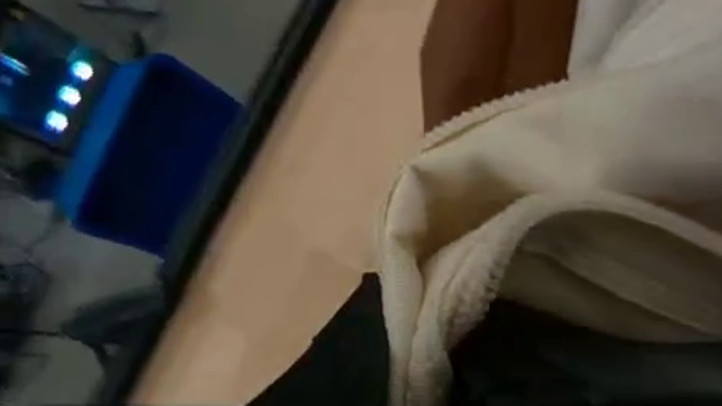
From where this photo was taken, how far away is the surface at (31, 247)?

2.3 metres.

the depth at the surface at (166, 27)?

2.3 metres.

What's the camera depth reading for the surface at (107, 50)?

2.4 metres.

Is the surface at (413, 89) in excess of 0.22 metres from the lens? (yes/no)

Yes.

